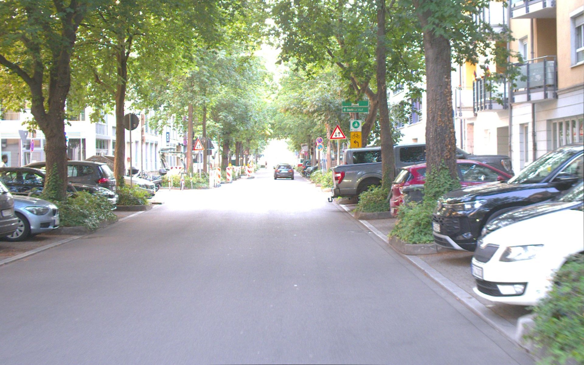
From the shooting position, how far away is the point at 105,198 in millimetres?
27810

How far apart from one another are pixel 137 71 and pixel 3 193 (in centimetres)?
1623

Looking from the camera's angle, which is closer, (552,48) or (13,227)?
(13,227)

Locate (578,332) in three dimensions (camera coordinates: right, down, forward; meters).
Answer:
(2.10, 1.11, 7.59)

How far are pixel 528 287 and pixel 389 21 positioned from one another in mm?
19827

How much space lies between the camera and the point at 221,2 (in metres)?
24.3

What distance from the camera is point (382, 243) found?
19.9m

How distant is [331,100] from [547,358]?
4316cm

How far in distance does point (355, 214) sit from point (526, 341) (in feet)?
71.2

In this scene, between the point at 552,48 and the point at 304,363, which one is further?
the point at 552,48

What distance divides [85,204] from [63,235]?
2082 mm

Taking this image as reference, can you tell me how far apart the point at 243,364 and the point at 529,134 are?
1250 inches

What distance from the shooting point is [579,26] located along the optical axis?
31349 millimetres

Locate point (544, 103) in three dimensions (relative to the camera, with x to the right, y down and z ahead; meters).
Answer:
(8.69, -2.55, 35.51)

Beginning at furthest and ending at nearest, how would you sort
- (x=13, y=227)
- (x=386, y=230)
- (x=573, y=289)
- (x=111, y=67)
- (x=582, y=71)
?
(x=111, y=67) > (x=582, y=71) > (x=386, y=230) > (x=13, y=227) > (x=573, y=289)

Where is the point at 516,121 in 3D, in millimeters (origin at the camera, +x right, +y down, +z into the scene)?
(8748, -2194, 40362)

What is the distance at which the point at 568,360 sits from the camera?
6924 millimetres

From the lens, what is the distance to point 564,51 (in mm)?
35216

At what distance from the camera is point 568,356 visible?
7248 mm

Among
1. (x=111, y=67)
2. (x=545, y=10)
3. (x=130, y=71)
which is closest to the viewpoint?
(x=545, y=10)

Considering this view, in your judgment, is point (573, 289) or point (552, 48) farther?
point (552, 48)

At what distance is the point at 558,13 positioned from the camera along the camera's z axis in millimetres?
34099

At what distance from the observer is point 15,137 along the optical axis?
200 ft
